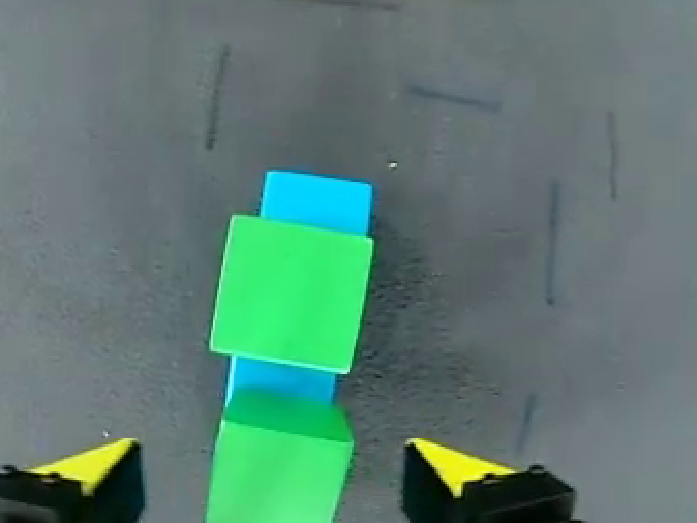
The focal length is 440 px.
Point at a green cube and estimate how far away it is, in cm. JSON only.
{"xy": [290, 296], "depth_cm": 9.0}
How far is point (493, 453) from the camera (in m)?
0.147
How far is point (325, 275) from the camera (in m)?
0.089
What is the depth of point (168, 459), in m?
0.152
